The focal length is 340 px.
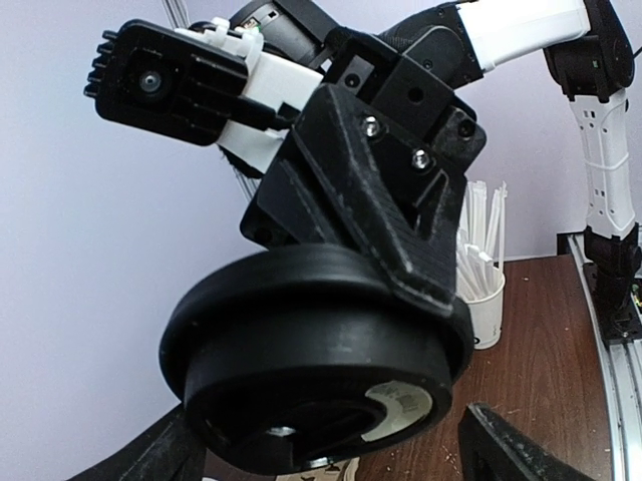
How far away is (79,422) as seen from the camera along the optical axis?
42.4cm

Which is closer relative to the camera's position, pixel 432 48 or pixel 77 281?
pixel 432 48

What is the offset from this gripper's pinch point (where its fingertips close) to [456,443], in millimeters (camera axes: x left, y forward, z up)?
(-158, 263, -189)

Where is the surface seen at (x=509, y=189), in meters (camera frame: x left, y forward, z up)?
(-0.364, 0.616, 0.124)

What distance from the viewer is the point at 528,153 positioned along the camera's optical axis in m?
0.564

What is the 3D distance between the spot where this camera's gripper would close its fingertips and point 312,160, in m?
0.079

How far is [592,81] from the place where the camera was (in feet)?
0.837

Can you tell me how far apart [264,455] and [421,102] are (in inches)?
5.28

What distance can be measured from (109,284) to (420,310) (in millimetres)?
631

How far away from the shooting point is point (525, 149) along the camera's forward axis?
562 mm

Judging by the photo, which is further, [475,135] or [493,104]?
[493,104]

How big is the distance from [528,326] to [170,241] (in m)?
0.695

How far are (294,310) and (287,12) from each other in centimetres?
18.1

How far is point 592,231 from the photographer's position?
0.372m

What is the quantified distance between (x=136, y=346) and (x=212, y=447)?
0.597 m

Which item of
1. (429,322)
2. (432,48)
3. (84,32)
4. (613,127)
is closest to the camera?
(429,322)

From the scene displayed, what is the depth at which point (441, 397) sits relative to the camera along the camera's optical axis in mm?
69

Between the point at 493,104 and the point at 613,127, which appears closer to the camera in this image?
the point at 613,127

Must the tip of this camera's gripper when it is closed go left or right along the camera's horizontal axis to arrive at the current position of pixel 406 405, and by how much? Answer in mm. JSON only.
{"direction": "right", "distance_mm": 17}

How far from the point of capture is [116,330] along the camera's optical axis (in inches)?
20.75

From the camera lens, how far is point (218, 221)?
2.547 ft

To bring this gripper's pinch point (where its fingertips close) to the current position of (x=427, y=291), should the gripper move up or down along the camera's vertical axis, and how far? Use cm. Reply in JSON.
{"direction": "up", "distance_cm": 4.5}

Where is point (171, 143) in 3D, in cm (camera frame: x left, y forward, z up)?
(35.6, 67.3, 23.9)

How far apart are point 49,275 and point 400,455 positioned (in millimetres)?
604

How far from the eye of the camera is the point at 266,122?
0.125 metres

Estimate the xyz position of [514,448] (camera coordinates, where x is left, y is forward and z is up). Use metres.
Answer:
(-0.044, 0.063, -0.047)

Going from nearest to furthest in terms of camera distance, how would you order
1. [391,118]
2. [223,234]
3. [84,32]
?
[391,118] < [84,32] < [223,234]
